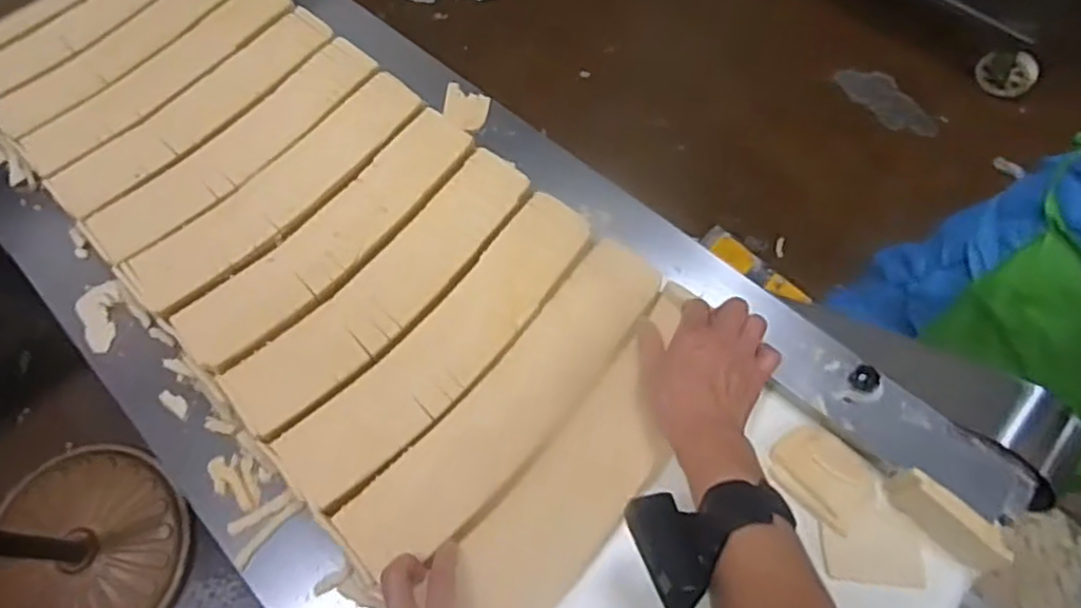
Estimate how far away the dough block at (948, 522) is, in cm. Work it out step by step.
Endpoints: (886, 478), (1007, 564)
Actual span ≈ 12.0 cm
Apparent span = sqrt((1007 - 886)^2 + (564 - 478)^2) = 148 px
Focal length ≈ 690 px
Distance = focal length * actual span / apparent span = 690 * 12.0 / 148 = 55.9 cm
